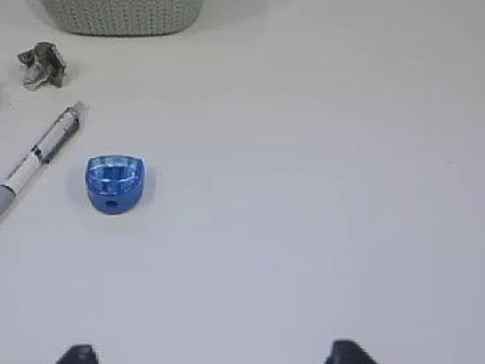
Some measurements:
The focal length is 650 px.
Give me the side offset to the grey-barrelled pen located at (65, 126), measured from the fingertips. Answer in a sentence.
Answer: In the left-right direction, the grey-barrelled pen located at (65, 126) is displaced from the claw by 0.09 m left.
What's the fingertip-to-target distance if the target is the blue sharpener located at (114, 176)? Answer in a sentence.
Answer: The blue sharpener located at (114, 176) sits 0.32 m from the gripper's fingertips.
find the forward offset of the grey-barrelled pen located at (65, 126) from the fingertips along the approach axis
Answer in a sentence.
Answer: Along the tool axis, the grey-barrelled pen located at (65, 126) sits beyond the tool tip by 0.35 m.
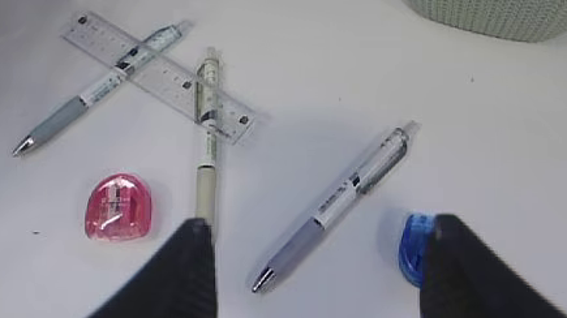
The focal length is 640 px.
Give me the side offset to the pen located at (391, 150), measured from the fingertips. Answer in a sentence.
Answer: In the left-right direction, the pen located at (391, 150) is displaced from the claw by 0.06 m right.
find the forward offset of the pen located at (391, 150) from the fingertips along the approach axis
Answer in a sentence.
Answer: Along the tool axis, the pen located at (391, 150) sits beyond the tool tip by 0.26 m.
